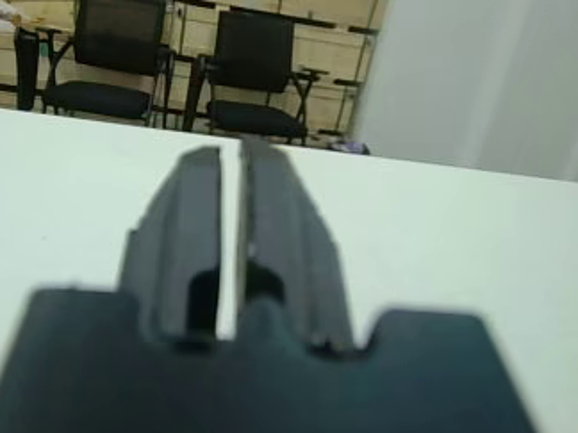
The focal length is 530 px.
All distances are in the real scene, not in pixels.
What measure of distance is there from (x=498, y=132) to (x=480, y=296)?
2.48 metres

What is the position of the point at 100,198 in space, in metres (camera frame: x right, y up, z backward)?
(-0.156, 0.015, -0.421)

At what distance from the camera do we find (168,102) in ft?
9.44

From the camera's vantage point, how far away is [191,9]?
110.98 inches

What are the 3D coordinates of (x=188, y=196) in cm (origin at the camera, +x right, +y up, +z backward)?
(-1.7, 0.3, -9.0)

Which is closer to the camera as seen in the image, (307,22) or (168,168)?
(168,168)

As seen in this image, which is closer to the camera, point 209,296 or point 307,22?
point 209,296

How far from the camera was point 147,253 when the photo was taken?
3.05 inches

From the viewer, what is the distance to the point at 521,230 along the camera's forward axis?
556 mm

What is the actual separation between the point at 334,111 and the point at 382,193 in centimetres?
253.3

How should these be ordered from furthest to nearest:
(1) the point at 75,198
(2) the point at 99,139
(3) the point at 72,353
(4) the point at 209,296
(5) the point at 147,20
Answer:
(5) the point at 147,20 → (2) the point at 99,139 → (1) the point at 75,198 → (4) the point at 209,296 → (3) the point at 72,353

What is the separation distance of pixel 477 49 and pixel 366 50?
0.55 m

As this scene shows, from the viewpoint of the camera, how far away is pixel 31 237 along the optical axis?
33.9 centimetres

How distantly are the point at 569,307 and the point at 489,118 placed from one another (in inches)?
96.10

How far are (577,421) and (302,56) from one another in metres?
2.76

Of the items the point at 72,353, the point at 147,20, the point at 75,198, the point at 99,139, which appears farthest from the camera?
the point at 147,20

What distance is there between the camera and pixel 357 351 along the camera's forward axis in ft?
0.21

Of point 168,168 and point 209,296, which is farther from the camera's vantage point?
point 168,168

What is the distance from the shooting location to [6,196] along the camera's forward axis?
0.39 m

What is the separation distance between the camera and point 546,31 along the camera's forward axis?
2521 mm

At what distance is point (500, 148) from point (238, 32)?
4.664 ft

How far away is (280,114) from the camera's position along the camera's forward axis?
8.932 feet

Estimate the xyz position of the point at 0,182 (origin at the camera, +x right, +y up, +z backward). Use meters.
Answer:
(-0.239, 0.028, -0.412)
